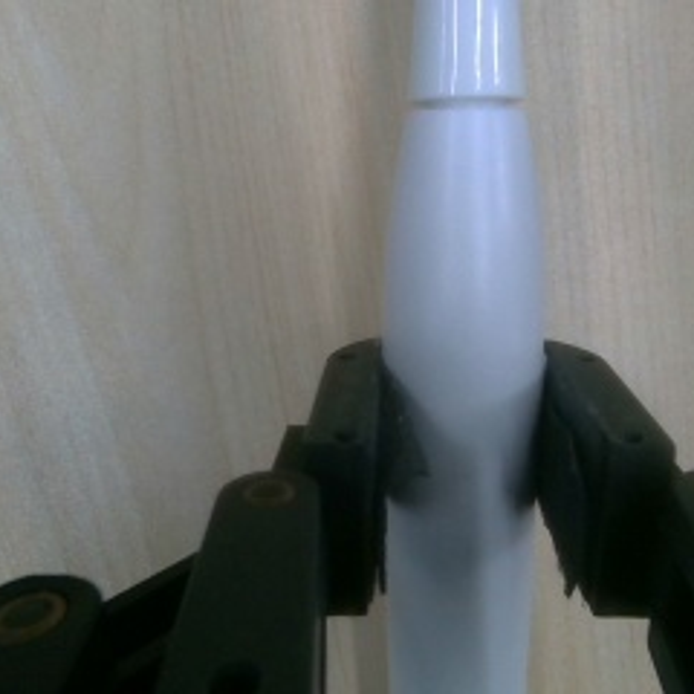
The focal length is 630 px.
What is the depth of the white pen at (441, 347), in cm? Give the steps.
Physical span ≈ 2.2 cm
Endpoints: (383, 347), (542, 347)
Apparent span = 542 - 383 = 159 px
Depth = focal length × physical span / apparent span = 630 × 2.2 / 159 = 8.7 cm
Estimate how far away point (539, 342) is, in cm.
8.9
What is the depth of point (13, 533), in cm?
12.3
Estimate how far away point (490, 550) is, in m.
0.09
